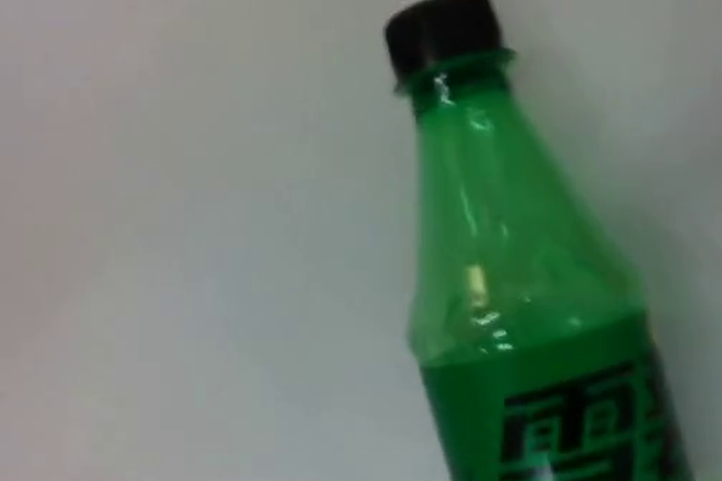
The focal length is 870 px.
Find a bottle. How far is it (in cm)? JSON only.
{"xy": [533, 341], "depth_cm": 20.1}
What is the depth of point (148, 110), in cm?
26.0
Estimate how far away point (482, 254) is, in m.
0.213
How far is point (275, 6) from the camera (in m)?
0.256
